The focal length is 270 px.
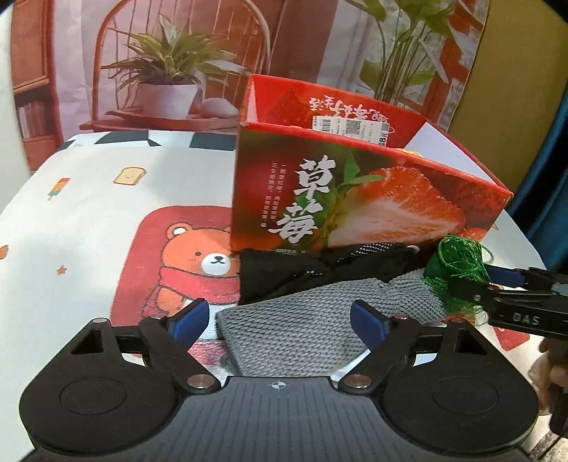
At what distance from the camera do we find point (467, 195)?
0.207 m

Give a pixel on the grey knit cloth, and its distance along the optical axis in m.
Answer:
[312,327], 0.174 m

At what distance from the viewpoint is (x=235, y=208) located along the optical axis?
209 mm

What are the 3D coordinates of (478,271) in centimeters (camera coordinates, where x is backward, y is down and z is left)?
(-19.1, 3.2, -17.9)

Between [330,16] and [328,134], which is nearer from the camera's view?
[328,134]

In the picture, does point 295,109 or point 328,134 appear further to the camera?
point 295,109

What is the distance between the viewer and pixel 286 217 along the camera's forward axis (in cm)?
21.7

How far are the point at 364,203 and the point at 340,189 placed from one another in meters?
0.026

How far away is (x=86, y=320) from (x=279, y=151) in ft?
0.656

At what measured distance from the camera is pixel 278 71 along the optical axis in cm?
47.6

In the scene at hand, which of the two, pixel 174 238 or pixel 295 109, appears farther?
pixel 295 109

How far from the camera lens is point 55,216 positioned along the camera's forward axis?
0.746 feet

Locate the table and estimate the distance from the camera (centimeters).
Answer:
(89, 242), 21.6 centimeters

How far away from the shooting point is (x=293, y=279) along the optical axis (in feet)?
0.673

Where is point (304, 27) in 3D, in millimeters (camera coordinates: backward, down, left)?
(-408, -416, -46)

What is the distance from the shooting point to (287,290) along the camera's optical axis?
7.85 inches

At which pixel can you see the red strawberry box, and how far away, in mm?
(355, 199), 207 mm

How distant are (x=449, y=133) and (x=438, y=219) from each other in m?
0.527

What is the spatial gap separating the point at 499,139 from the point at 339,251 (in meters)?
0.641

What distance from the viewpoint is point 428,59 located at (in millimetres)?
444
